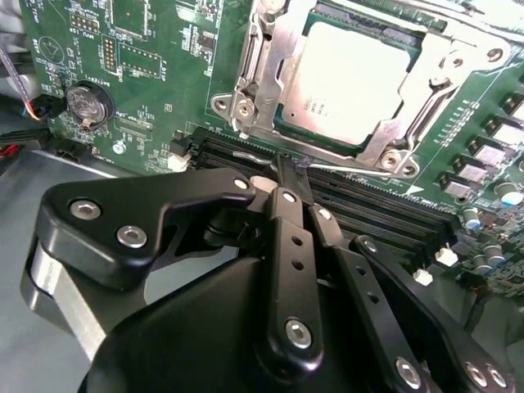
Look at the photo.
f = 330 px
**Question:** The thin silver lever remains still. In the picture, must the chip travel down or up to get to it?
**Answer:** down

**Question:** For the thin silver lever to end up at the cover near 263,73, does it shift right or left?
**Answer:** left

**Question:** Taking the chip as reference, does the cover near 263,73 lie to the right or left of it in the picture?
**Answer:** left

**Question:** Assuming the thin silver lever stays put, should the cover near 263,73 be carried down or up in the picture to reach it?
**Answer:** down

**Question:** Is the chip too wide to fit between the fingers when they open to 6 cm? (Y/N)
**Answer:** N.

